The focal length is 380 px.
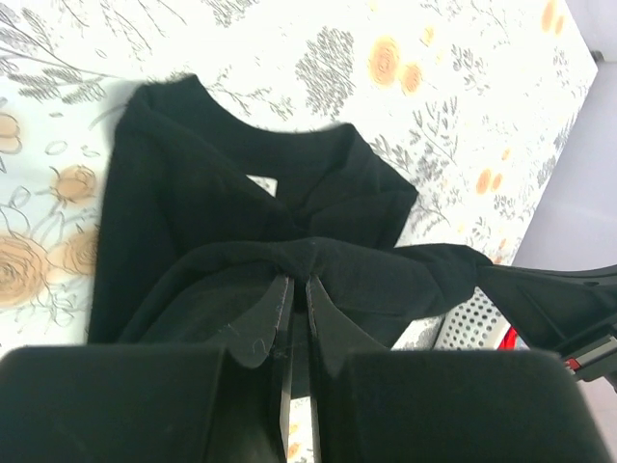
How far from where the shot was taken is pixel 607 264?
0.61 meters

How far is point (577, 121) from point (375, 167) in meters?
0.55

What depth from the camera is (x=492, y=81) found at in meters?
0.41

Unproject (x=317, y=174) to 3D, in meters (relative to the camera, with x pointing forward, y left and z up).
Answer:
(0.290, -0.013, 0.047)

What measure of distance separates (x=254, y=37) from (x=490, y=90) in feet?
1.01

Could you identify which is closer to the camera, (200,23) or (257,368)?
(257,368)

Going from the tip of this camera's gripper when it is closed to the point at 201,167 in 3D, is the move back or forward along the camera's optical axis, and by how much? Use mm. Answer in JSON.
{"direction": "forward", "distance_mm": 74}

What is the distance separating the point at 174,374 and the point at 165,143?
19.2 centimetres

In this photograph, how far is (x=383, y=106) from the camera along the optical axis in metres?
0.32

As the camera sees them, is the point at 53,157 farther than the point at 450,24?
No

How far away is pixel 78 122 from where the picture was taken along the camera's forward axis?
0.600ft

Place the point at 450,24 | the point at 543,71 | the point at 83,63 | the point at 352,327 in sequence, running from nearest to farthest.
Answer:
the point at 352,327
the point at 83,63
the point at 450,24
the point at 543,71

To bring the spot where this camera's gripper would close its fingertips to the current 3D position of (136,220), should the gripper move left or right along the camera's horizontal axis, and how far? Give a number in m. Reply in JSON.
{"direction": "left", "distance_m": 0.092}

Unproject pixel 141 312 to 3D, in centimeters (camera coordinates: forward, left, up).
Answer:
(21.8, 9.2, -4.4)

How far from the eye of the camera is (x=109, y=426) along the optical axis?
2.9 cm

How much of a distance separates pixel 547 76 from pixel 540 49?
5.4 centimetres

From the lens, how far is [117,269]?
216 millimetres

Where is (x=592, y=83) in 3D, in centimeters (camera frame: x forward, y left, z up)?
(63.7, -49.7, 25.8)

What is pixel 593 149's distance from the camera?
632mm

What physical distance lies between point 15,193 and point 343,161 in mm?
214

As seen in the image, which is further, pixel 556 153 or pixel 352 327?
pixel 556 153

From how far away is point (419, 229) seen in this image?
42.6 cm

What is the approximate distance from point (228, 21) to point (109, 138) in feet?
0.30

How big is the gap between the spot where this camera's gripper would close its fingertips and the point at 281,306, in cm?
4.2

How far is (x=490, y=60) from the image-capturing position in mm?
394

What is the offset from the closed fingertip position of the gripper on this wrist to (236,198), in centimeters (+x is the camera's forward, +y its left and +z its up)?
(9.9, 4.1, 4.2)

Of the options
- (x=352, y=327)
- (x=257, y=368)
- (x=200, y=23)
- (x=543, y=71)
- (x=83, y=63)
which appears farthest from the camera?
(x=543, y=71)
